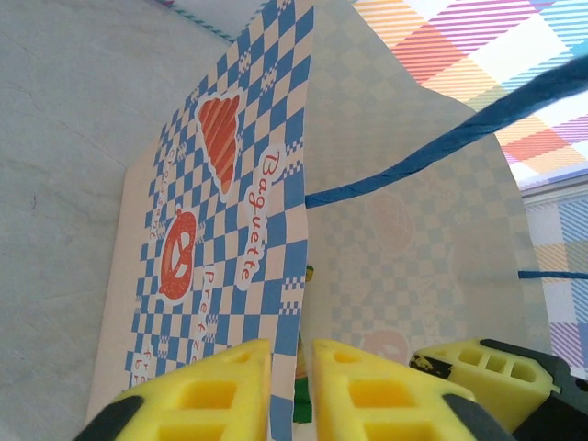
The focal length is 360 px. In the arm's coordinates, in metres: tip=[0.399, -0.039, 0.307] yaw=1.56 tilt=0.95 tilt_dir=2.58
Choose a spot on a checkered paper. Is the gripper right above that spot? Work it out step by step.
Checkered paper: pixel (264, 68)
Where the gripper would land: (118, 345)
Offset right in the image ≈ 0.012 m
Offset up in the image ≈ 0.121 m
Image right, in the arm's axes = (cos(yaw), sin(yaw)) = (cos(1.56), sin(1.56)) = (0.011, 1.000)
Image up, in the arm's axes = (-sin(yaw), cos(yaw)) = (-1.000, 0.011)
Move = offset right × image right + offset up × image up = 0.012 × (0.011, 1.000) + 0.121 × (-1.000, 0.011) = (-0.121, 0.013) m
Target = tip + move = (0.399, -0.039) + (-0.121, 0.013) = (0.278, -0.026) m
Length of the move = √((-0.121)² + 0.013²) = 0.122 m
Lined up (within 0.02 m)? 0.122 ≥ 0.02, so no
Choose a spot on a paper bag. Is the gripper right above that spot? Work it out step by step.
Paper bag: pixel (417, 257)
Where the gripper would land: (118, 345)
Offset right in the image ≈ 0.189 m
Offset up in the image ≈ 0.065 m
Image right, in the arm's axes = (cos(yaw), sin(yaw)) = (cos(1.56), sin(1.56)) = (0.011, 1.000)
Image up, in the arm's axes = (-sin(yaw), cos(yaw)) = (-1.000, 0.011)
Move = offset right × image right + offset up × image up = 0.189 × (0.011, 1.000) + 0.065 × (-1.000, 0.011) = (-0.063, 0.190) m
Target = tip + move = (0.399, -0.039) + (-0.063, 0.190) = (0.336, 0.151) m
Length of the move = √((-0.063)² + 0.190²) = 0.200 m
Lined up (within 0.02 m)? 0.200 ≥ 0.02, so no
